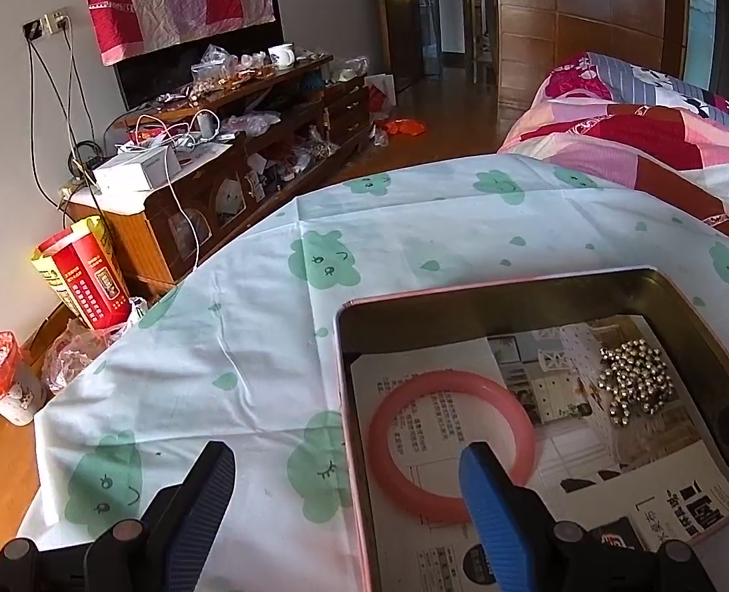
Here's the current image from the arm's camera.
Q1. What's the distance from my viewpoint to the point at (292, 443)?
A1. Estimated at 17.9 cm.

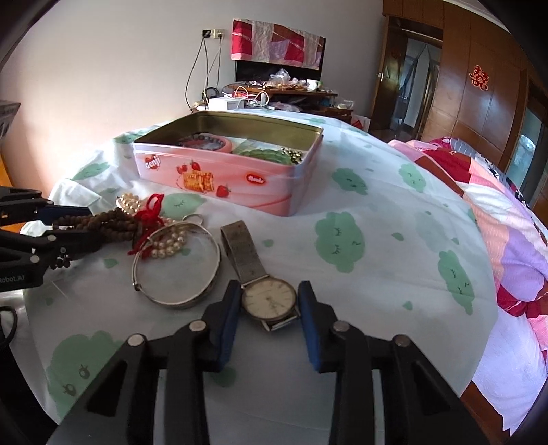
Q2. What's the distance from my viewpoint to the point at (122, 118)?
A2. Estimated at 102.6 cm.

